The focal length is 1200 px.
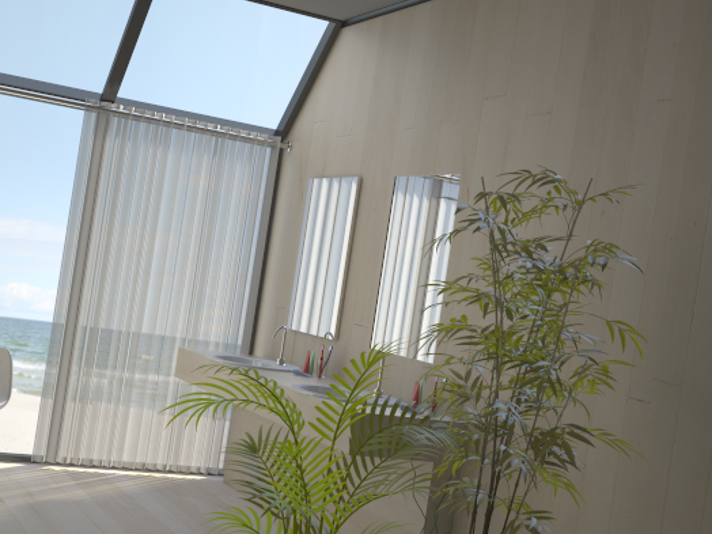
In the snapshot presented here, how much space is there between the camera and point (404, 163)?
5.93 metres

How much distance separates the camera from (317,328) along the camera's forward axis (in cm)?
654

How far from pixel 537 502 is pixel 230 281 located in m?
3.17

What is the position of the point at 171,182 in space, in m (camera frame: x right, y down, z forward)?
(-1.08, -0.49, 7.04)

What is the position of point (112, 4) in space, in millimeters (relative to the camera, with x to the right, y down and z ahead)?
(-3412, -3668, 16881)

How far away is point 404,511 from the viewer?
5.17 metres

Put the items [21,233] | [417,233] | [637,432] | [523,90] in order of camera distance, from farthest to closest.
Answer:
1. [21,233]
2. [417,233]
3. [523,90]
4. [637,432]

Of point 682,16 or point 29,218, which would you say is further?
point 29,218

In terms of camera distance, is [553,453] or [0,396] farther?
[0,396]

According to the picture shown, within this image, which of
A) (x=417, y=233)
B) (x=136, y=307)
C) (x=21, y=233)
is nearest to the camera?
(x=417, y=233)

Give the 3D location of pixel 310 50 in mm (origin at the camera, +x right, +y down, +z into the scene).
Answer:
(-657, -3118, 17399)

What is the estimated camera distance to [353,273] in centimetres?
627

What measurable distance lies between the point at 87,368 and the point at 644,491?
12.6ft

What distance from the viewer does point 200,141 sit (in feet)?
23.3

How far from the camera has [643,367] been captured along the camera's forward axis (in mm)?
4108

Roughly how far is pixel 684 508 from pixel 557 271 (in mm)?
869

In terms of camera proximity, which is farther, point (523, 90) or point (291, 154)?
point (291, 154)

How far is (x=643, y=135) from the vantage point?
4288 mm

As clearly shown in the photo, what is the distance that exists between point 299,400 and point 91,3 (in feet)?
41.7

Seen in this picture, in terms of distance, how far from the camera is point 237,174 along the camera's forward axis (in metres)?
7.23

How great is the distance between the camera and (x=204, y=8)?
56.3 ft

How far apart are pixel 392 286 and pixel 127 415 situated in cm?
201

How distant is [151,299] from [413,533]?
2608mm
